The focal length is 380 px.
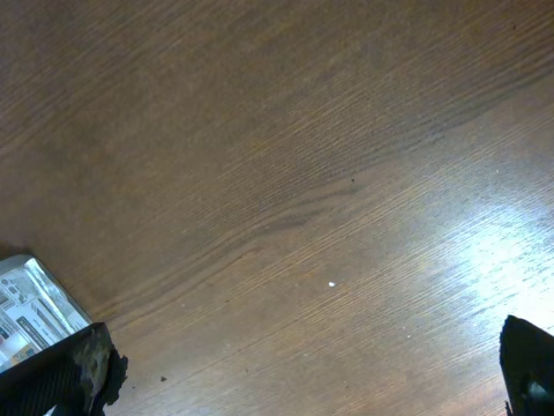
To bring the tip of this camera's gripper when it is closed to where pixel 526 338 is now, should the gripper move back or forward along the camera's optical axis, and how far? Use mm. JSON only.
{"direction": "back", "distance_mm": 20}

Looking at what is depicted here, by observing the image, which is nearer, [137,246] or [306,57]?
[306,57]

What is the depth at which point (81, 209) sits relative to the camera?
0.317 metres

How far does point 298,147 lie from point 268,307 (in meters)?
0.141

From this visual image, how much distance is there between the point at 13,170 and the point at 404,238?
1.071 feet

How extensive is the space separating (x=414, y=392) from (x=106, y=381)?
1.074 feet

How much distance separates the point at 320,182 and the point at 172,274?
14.9 cm

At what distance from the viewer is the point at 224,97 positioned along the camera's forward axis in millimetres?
289

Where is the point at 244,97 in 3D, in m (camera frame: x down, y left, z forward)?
(-0.085, 0.025, 0.289)

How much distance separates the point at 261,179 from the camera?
0.993 feet

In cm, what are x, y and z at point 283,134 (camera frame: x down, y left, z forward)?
(-5.7, -0.5, 29.3)

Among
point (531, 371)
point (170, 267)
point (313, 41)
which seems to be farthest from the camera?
point (170, 267)

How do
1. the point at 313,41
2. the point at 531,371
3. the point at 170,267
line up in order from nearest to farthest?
the point at 531,371 < the point at 313,41 < the point at 170,267

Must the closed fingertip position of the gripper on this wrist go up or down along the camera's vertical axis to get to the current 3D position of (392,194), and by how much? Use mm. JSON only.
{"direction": "up", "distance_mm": 45}

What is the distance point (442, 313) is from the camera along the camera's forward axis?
1.052ft

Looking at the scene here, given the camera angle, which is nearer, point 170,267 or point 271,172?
point 271,172

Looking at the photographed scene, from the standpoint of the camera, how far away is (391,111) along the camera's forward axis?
0.285 meters

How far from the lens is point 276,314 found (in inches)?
12.97

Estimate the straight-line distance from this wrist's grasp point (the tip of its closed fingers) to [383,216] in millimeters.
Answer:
227

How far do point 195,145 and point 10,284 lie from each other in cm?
18.3

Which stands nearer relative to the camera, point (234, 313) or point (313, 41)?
point (313, 41)

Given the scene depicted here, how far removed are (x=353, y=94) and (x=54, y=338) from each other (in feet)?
1.011

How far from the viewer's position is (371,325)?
0.327m

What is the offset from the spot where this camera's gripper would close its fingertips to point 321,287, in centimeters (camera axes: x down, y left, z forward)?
(3.3, -3.5, 22.6)

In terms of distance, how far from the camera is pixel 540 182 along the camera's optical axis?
290mm

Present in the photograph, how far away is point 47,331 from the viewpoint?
1.009 ft

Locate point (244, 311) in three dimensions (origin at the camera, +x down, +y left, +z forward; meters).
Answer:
(0.091, 0.029, 0.331)
